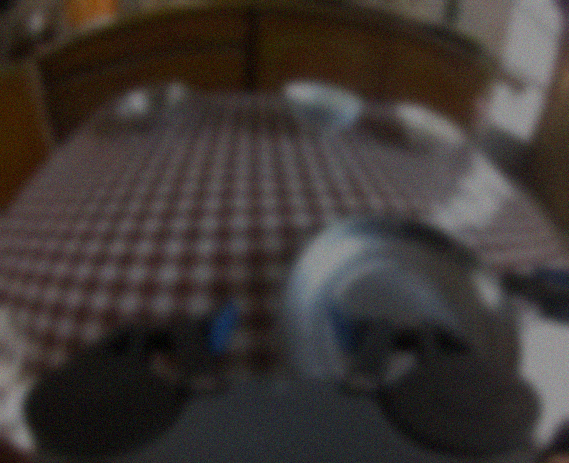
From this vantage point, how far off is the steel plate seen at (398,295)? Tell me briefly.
Depth: 192 mm.
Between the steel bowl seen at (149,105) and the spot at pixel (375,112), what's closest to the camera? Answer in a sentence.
The nearer one is the steel bowl seen at (149,105).
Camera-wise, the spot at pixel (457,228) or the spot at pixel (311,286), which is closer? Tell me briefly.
Going with the spot at pixel (311,286).
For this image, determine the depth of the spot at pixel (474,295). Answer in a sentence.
I'd say 192 mm.
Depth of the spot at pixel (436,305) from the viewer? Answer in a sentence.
That's 189 mm.
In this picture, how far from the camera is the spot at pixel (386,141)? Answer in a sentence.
It's roughly 427 mm from the lens.
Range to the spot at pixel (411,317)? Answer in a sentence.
I'd estimate 178 mm.
